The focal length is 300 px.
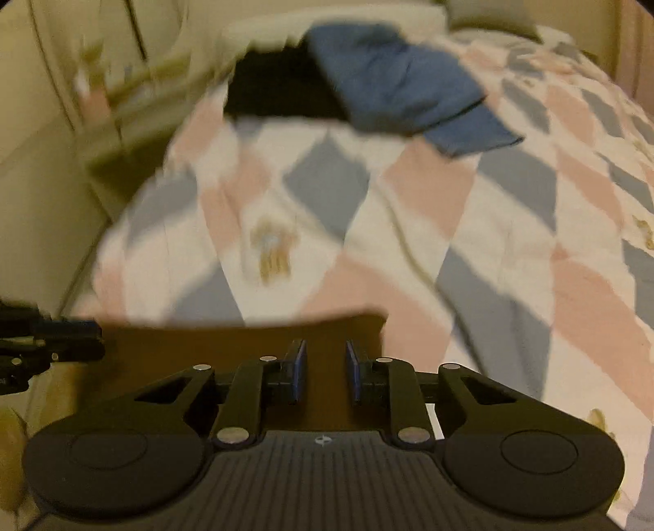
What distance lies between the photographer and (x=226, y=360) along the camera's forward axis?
19.3cm

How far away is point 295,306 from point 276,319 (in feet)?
0.060

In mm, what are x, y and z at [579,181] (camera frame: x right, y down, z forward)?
(368, -149, 318)

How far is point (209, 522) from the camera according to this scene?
0.110 ft

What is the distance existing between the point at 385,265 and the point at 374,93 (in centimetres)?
30.4

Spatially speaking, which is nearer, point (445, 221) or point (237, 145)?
point (445, 221)

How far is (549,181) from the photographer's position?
1.071 ft

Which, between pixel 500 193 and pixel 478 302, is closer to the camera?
pixel 478 302

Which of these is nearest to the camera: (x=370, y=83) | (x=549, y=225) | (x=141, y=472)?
(x=141, y=472)

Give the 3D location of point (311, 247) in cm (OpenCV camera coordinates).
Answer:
(-1.6, -3.3, 28.9)

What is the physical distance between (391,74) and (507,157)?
21.9cm

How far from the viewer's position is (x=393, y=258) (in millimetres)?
272

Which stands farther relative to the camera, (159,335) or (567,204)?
(567,204)

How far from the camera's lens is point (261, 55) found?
0.507 metres

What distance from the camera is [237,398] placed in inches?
2.88

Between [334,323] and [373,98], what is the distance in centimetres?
36.9

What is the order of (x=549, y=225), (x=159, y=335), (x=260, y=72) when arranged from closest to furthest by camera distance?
1. (x=159, y=335)
2. (x=549, y=225)
3. (x=260, y=72)

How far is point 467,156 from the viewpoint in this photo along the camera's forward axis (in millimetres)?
378

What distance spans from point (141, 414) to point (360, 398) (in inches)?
2.55

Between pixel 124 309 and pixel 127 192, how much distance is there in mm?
1107

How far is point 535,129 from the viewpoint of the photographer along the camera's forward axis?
40.0 cm

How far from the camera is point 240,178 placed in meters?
0.388

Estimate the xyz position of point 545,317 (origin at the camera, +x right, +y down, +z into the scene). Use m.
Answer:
(0.191, 0.031, 0.220)
